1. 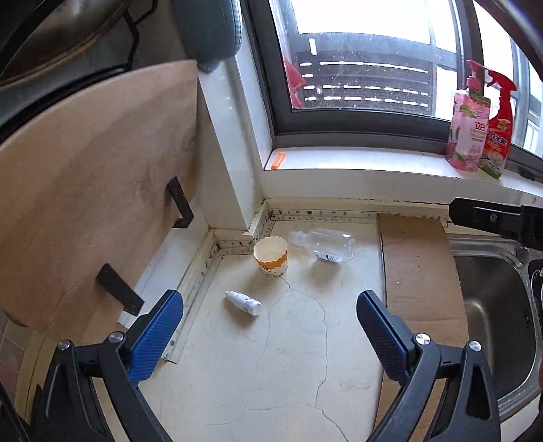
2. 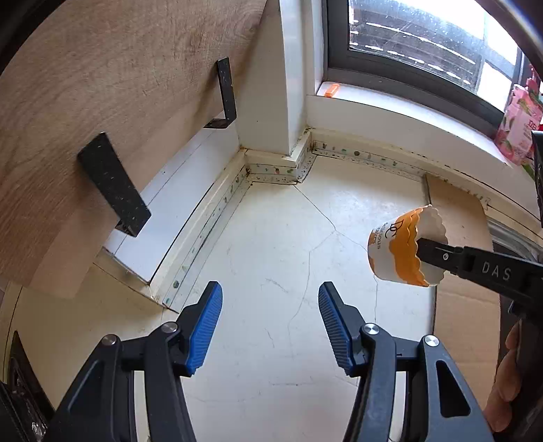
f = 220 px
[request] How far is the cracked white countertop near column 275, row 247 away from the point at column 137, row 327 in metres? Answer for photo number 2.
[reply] I get 0.210m.
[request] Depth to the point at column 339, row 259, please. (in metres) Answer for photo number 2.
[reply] I'd say 0.253m.
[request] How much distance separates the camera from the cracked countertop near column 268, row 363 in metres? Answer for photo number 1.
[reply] Close to 0.253m.
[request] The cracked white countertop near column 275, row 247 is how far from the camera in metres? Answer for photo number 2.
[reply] The camera is 0.270m from the cracked white countertop near column 275, row 247.
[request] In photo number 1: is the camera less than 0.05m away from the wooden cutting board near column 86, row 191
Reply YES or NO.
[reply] NO
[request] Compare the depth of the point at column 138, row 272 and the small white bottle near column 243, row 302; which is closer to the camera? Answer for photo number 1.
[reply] Pretty sure it's the point at column 138, row 272.
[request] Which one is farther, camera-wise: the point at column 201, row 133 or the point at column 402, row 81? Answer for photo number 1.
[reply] The point at column 402, row 81, I'd say.
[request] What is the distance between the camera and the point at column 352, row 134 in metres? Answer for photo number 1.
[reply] 0.418m or so.
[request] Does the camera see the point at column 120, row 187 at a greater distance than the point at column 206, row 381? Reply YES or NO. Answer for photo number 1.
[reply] NO
